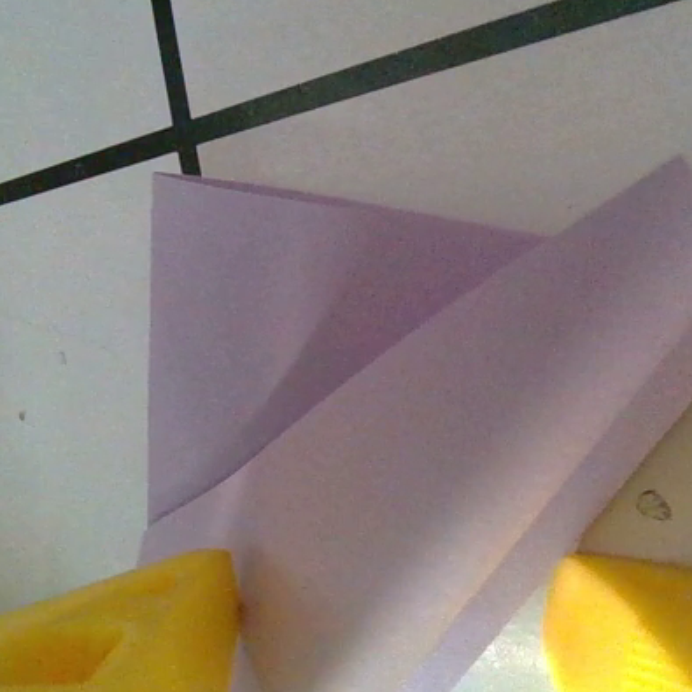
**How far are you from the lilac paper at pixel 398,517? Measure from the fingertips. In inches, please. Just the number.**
0.4

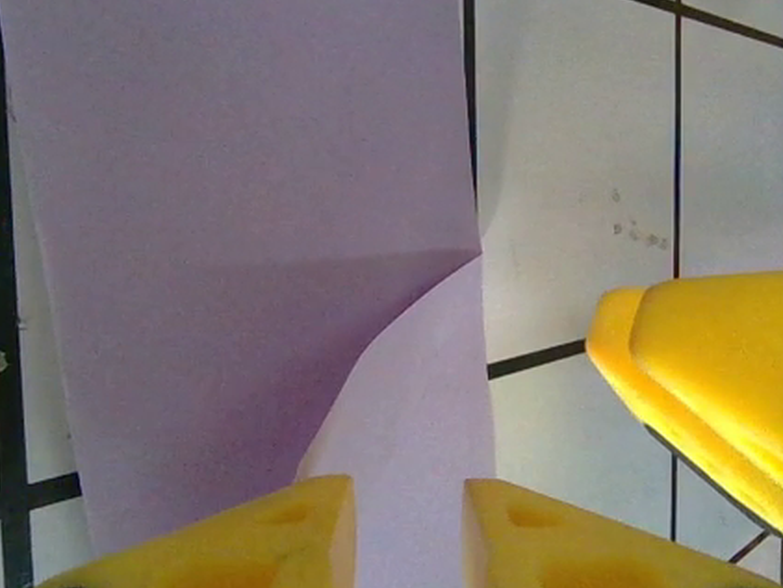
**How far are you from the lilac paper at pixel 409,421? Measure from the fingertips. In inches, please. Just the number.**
2.6

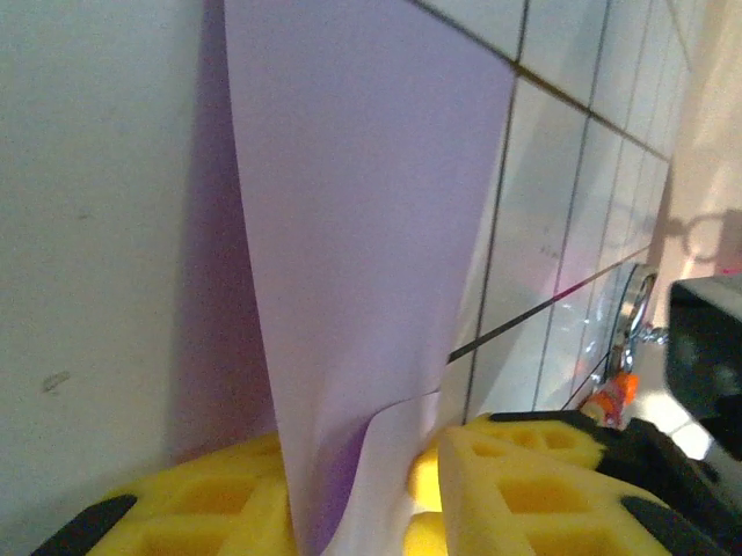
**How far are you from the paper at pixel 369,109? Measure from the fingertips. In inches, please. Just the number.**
2.9

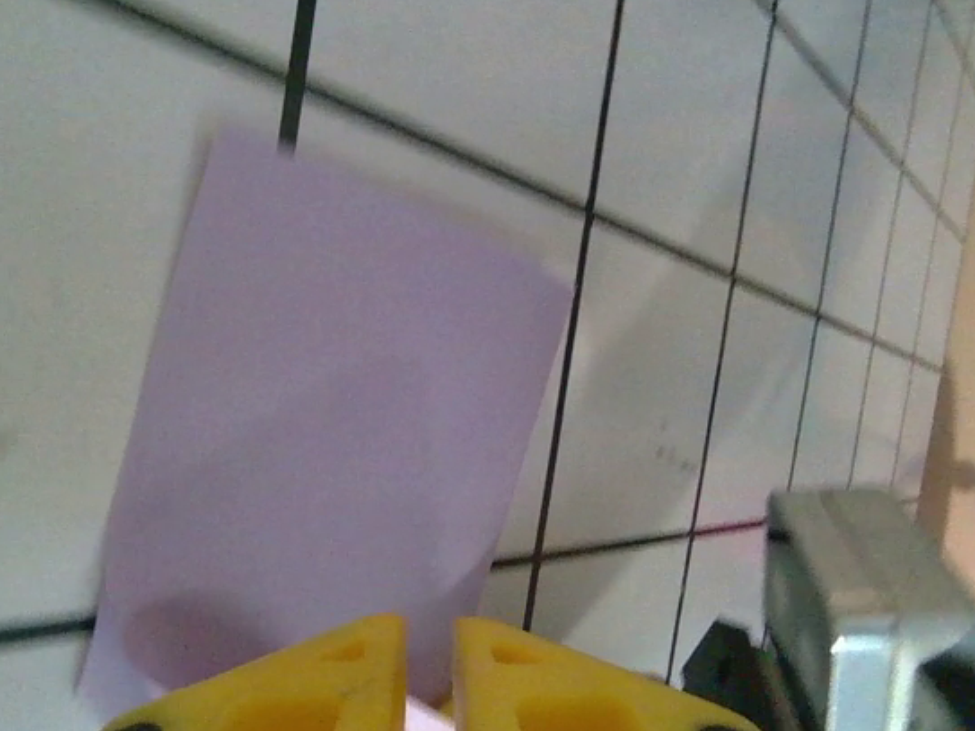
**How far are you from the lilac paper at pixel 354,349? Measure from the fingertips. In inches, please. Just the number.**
2.9

